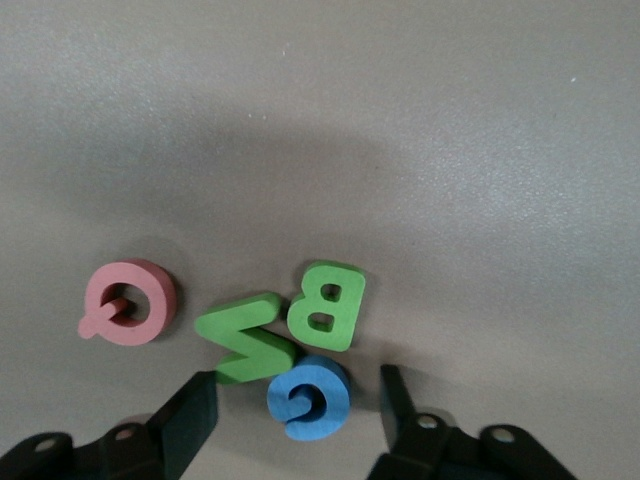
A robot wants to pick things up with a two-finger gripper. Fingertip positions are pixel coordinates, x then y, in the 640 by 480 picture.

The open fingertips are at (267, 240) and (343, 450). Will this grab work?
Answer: Yes

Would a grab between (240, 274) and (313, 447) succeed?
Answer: Yes

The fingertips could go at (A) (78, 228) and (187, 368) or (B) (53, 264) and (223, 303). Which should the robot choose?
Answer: A

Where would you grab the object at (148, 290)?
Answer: [[93, 238], [172, 359]]

